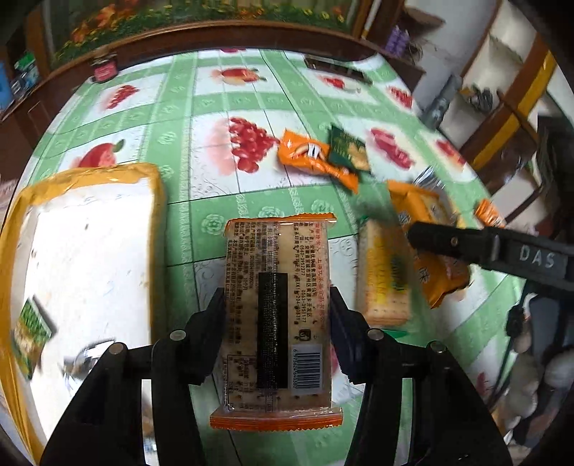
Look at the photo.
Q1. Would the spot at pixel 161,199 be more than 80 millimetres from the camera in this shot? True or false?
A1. True

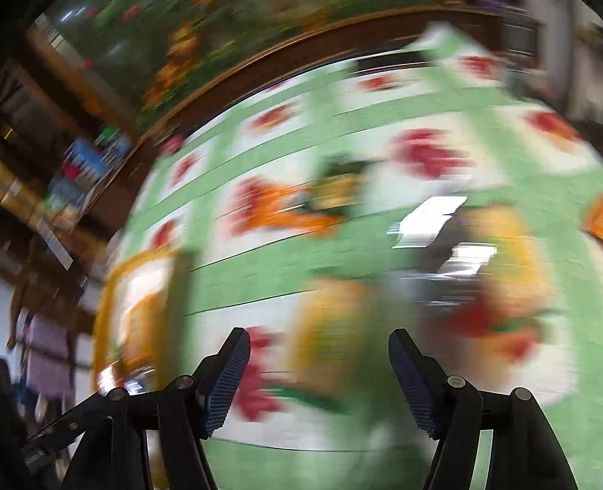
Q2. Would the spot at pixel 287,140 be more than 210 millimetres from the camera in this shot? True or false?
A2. True

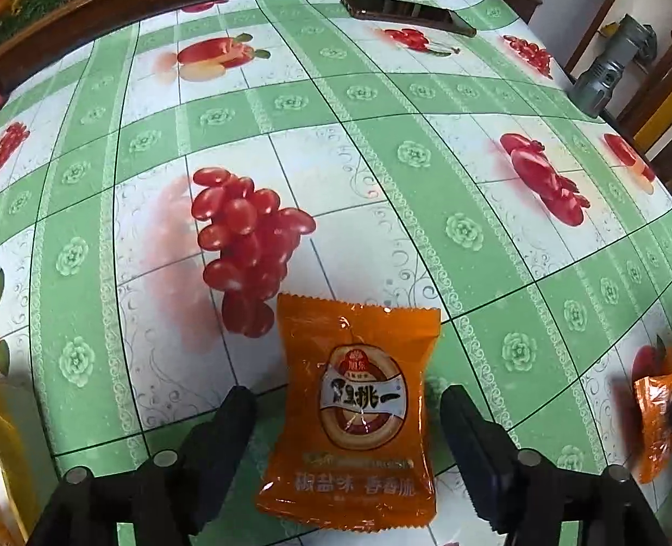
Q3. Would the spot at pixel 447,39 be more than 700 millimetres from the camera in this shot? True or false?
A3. False

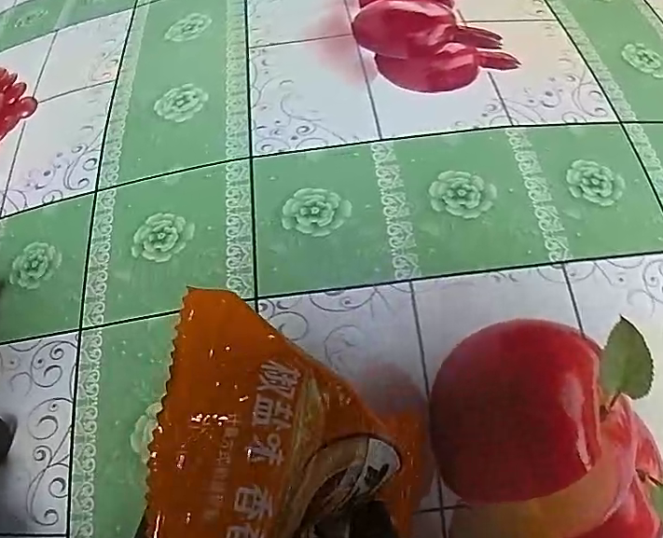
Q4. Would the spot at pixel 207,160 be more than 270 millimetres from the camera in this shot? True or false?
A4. False

